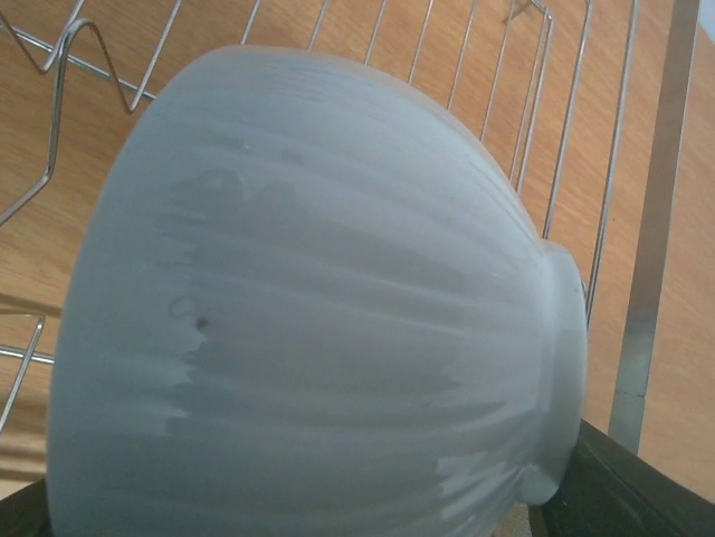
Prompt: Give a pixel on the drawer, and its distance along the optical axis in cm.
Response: I can't spot any drawer.

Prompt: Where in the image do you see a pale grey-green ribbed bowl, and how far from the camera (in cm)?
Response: <325, 314>, 6 cm

